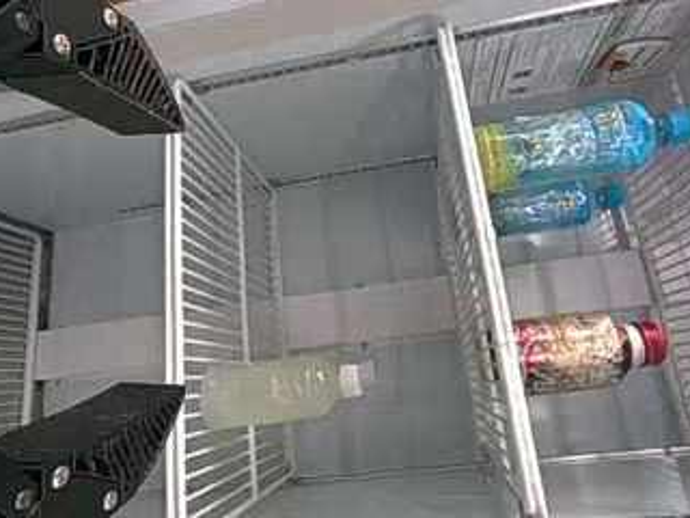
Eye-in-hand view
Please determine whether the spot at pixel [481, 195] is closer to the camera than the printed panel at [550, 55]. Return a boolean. True
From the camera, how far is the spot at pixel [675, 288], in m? The estimated depth of the spot at pixel [675, 288] from the camera is 0.651 meters.
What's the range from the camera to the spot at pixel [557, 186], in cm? The spot at pixel [557, 186] is at a depth of 56.4 centimeters.
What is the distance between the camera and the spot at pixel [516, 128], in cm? From the viewpoint of this photo, the spot at pixel [516, 128] is 42.6 centimeters away.
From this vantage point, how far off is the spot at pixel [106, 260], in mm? The spot at pixel [106, 260] appears at a camera distance of 870 millimeters.
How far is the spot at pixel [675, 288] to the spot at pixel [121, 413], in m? distance from the spot at pixel [675, 288] to the spot at pixel [121, 413] is roughly 0.737 meters
